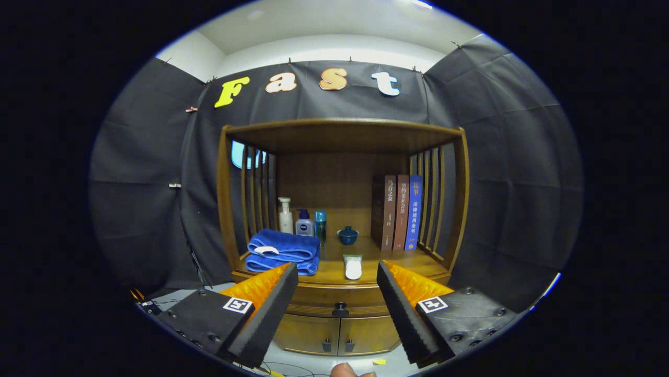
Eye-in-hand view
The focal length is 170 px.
1. Let me know whether the drawer seen at <339, 296> is farther from the camera than 28 in.
No.
2. Let me know whether the blue-capped lotion bottle seen at <304, 223> is farther from the camera than 30 in.
No.
3. Let me know whether the white pump bottle seen at <285, 215> is farther from the camera than 10 in.
Yes.
4. Let me know whether the small blue lidded cup seen at <347, 235> is farther from the camera than 10 in.
Yes.
5. Let me know whether the folded blue towel seen at <284, 251> is farther from the camera than 20 in.
No.
6. Let me know whether the white tube seen at <353, 266> is farther from the camera than 9 in.
Yes.
